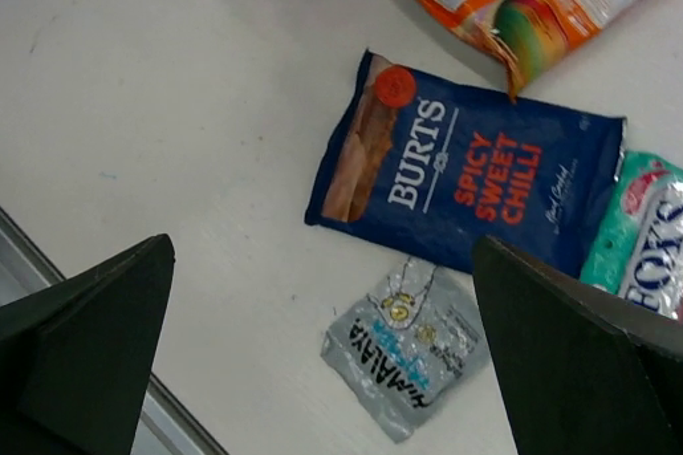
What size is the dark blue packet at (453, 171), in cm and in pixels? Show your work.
True size ≈ 19.0 cm
Edges: (330, 139), (604, 210)
Size in the image = sqrt((604 - 330)^2 + (210 - 139)^2) = 283 px
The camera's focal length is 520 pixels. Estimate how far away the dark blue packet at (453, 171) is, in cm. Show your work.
Depth = focal length * true size / size in the image = 520 * 19.0 / 283 = 34.9 cm
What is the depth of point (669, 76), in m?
0.356
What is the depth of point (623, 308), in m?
0.092
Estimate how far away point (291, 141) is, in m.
0.399
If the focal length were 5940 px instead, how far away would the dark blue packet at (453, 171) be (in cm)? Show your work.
Depth = focal length * true size / size in the image = 5940 * 19.0 / 283 = 398.8 cm
